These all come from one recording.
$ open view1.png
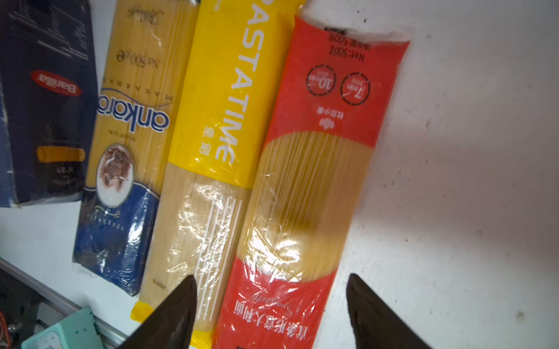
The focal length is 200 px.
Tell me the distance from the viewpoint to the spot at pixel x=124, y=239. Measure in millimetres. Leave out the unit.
188
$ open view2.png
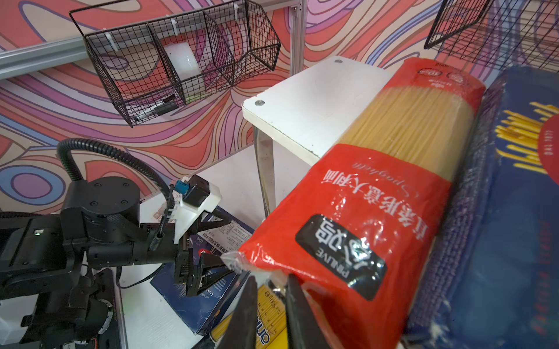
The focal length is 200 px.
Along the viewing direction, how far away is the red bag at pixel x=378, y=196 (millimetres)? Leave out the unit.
115
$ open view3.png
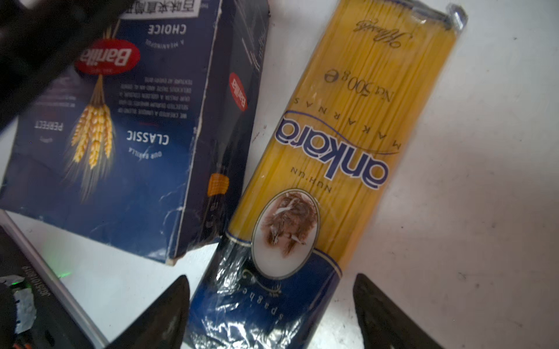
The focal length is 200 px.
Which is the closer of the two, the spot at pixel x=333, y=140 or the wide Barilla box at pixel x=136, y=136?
wide Barilla box at pixel x=136, y=136
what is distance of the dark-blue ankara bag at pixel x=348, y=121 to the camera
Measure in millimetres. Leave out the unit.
128
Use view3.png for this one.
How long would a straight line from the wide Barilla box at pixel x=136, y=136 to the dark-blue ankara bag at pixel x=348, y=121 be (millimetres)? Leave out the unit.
128
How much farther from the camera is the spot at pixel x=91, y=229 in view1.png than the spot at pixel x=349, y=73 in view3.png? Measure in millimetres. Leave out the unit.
60
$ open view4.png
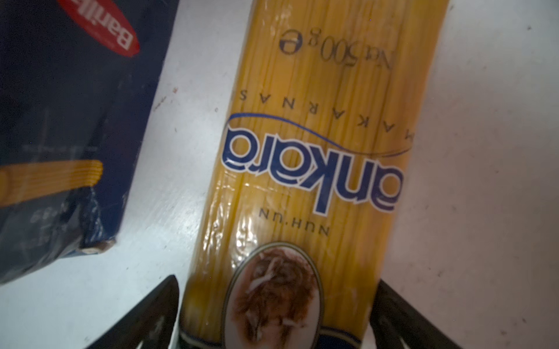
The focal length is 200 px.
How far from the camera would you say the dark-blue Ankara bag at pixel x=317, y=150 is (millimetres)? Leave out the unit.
76
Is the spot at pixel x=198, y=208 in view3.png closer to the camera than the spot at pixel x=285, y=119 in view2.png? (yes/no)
yes
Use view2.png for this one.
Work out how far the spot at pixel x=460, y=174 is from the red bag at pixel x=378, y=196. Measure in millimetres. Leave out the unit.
70
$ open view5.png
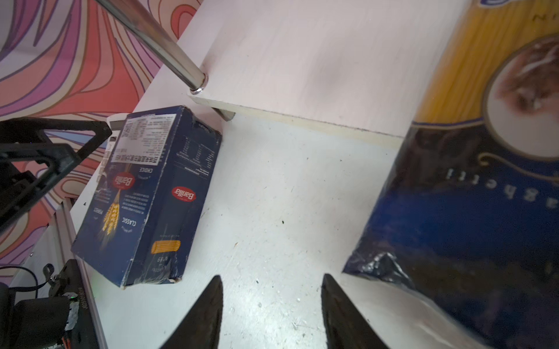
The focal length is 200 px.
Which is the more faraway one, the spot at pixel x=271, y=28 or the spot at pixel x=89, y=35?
spot at pixel x=89, y=35
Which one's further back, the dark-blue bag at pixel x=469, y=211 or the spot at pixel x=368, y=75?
spot at pixel x=368, y=75
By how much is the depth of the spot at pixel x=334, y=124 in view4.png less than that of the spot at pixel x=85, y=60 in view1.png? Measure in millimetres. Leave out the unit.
126
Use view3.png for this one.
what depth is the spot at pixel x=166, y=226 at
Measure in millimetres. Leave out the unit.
98
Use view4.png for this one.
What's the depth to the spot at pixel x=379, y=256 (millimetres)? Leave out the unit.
76
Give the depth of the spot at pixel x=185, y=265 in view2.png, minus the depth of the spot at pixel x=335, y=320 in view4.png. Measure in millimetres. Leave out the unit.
211
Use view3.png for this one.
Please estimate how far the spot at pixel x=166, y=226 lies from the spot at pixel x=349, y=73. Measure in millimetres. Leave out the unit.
142
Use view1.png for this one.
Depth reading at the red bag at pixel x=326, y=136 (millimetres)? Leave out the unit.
150
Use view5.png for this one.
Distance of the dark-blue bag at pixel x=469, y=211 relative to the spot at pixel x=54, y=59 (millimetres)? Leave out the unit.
644
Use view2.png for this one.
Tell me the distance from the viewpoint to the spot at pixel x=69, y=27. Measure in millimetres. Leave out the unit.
350
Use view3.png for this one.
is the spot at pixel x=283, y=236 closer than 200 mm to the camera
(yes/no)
yes
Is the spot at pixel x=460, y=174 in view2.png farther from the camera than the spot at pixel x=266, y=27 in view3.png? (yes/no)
no
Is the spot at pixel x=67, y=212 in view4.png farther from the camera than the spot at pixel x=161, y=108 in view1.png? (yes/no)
no
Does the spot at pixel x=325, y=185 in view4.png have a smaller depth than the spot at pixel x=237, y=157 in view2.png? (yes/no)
yes
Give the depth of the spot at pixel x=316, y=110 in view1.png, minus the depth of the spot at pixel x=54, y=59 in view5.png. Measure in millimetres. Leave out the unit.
-237
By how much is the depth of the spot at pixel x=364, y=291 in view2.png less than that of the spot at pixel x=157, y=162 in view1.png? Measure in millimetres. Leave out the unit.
94
